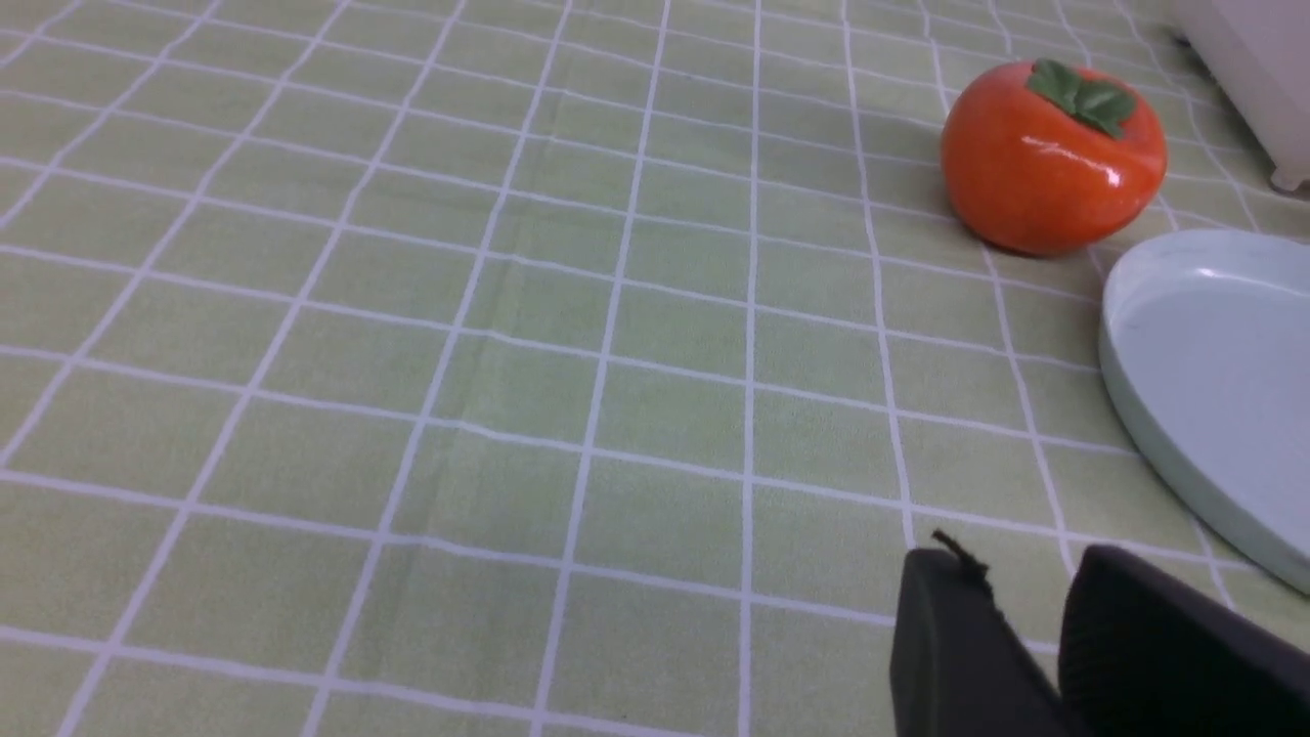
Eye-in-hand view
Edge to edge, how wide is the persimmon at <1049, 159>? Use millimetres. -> around 76 millimetres
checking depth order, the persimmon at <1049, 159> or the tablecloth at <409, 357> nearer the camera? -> the tablecloth
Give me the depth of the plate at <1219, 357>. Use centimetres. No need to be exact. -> around 32 centimetres
